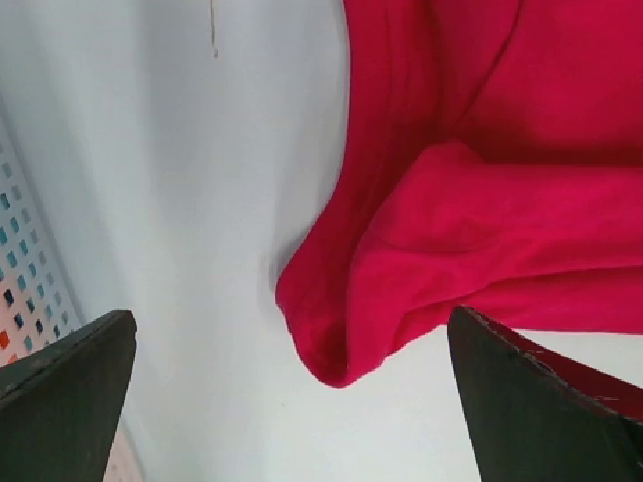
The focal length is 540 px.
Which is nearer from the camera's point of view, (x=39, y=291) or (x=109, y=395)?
(x=109, y=395)

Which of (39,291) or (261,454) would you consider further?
(261,454)

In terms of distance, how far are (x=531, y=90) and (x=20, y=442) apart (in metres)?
0.19

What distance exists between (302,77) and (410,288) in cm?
9.6

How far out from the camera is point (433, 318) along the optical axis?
0.797 feet

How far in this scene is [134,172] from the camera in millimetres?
247

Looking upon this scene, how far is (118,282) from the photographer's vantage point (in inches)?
10.66

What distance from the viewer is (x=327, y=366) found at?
245 mm

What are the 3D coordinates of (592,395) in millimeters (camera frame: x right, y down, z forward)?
(43, 24, 87)

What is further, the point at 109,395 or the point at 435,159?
the point at 435,159

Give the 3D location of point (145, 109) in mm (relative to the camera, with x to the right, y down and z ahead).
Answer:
(-77, -58, 235)

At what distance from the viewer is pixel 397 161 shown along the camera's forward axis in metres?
0.23

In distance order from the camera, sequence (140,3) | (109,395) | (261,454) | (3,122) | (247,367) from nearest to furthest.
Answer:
(109,395) → (140,3) → (3,122) → (247,367) → (261,454)

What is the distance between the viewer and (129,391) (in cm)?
29.9

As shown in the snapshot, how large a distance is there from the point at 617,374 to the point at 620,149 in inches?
4.62

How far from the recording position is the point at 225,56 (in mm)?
223

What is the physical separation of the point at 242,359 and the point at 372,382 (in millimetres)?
69

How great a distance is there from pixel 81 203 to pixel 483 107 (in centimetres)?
18.5

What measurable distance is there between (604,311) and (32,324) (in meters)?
0.25

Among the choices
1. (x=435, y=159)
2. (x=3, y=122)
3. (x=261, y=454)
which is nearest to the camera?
(x=435, y=159)

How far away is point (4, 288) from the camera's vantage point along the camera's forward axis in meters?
0.20

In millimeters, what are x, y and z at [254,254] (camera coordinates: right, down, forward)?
(-32, 7, 258)

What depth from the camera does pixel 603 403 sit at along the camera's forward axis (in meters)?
0.08
